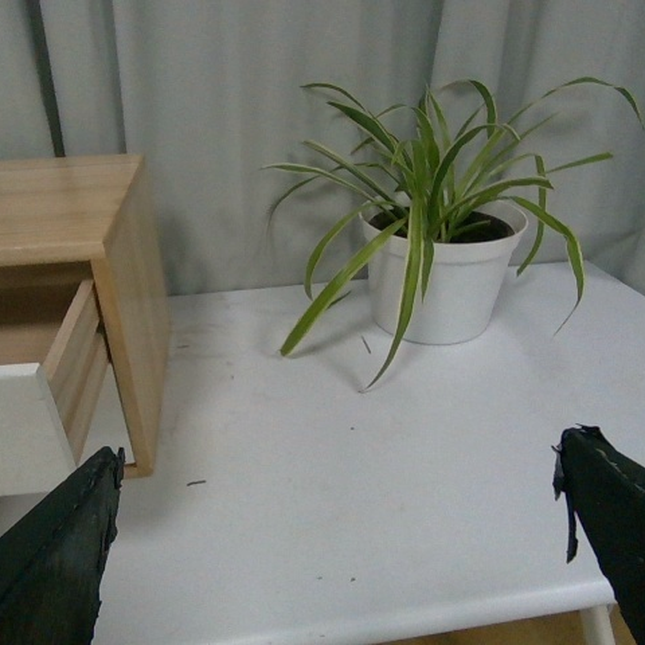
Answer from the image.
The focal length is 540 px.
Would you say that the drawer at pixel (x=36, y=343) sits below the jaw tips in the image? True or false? False
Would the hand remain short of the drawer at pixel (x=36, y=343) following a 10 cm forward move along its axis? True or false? True
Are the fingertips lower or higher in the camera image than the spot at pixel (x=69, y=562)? Higher
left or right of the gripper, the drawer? left
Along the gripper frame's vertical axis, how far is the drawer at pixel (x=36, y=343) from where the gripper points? 12.7 cm down
